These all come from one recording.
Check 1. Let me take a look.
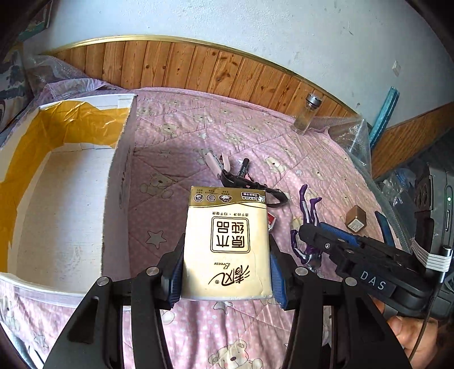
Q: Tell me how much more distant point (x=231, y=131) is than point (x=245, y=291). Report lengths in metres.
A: 0.396
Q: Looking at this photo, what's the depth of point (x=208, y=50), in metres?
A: 0.478
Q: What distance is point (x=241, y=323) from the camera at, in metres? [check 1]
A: 0.175
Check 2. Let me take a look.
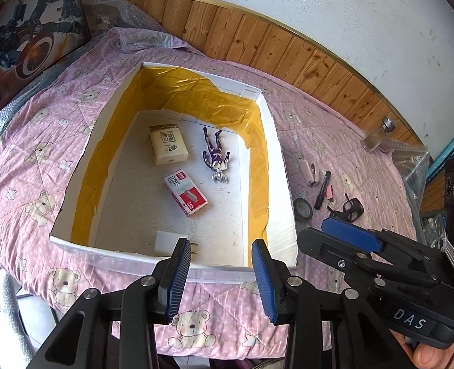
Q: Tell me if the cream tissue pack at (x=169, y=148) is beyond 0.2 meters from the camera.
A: Yes
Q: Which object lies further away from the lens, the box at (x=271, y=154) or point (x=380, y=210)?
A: point (x=380, y=210)
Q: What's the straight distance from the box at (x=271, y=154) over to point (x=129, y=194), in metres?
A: 0.214
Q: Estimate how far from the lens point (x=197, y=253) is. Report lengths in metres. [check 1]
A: 0.092
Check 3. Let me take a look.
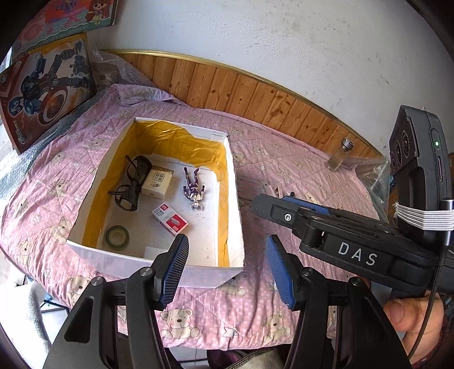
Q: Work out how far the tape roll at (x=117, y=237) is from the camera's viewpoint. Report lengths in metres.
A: 0.264
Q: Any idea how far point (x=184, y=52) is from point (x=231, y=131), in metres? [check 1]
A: 0.370
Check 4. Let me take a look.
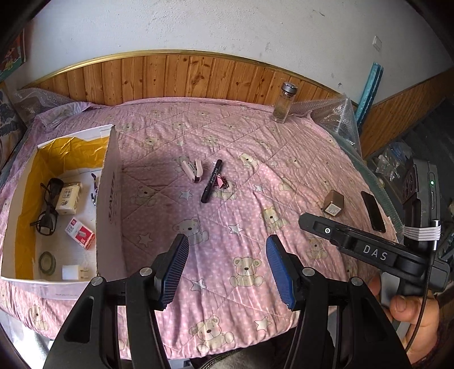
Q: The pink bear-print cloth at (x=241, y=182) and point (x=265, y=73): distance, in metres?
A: 0.550
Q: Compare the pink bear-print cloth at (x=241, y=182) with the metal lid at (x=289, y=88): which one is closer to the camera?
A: pink bear-print cloth
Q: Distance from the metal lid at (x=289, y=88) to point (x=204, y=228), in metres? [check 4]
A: 0.629
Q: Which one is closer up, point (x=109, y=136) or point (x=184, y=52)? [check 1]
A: point (x=109, y=136)
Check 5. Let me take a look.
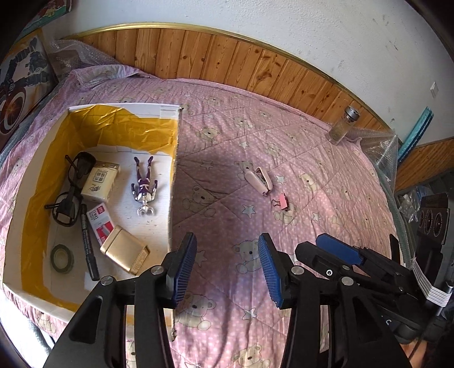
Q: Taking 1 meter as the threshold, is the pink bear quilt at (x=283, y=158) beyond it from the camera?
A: No
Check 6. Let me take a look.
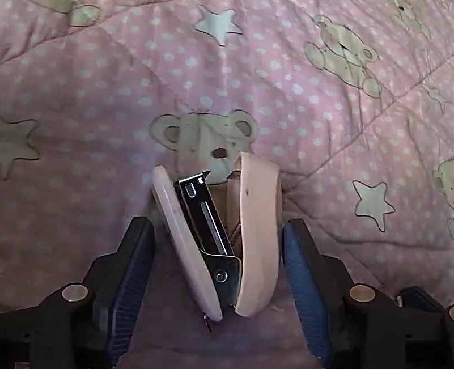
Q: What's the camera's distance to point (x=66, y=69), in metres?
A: 0.137
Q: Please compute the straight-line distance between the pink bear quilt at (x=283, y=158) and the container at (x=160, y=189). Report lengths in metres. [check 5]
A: 0.317
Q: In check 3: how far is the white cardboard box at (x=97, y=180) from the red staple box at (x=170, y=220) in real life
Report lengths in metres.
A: 0.156
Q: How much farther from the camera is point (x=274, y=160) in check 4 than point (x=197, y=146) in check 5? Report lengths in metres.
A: 0.121
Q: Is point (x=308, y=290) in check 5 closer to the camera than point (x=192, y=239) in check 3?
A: Yes
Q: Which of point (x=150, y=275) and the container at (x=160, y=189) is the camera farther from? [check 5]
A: container at (x=160, y=189)
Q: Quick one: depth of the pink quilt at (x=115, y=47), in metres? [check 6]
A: 0.149
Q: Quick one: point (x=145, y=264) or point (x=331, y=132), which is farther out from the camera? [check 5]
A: point (x=331, y=132)
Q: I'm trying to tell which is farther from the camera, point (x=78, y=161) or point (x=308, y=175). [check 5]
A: point (x=308, y=175)
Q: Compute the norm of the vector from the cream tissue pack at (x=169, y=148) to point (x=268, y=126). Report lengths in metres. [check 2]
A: 0.159
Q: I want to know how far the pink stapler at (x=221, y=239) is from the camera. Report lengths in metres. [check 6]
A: 0.128
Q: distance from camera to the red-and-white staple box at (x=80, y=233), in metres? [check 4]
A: 0.233
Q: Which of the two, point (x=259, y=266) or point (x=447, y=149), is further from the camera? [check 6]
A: point (x=447, y=149)
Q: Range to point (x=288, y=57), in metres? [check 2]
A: 0.582
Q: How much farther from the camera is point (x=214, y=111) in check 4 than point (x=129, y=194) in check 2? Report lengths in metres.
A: 0.364
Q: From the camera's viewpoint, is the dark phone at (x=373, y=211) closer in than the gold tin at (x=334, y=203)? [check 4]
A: No
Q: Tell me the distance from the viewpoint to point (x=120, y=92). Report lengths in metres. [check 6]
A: 0.143
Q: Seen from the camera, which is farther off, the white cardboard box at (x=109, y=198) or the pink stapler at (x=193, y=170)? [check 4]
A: pink stapler
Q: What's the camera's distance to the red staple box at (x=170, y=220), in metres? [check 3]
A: 0.317
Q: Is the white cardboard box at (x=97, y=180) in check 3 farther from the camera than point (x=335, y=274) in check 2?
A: No
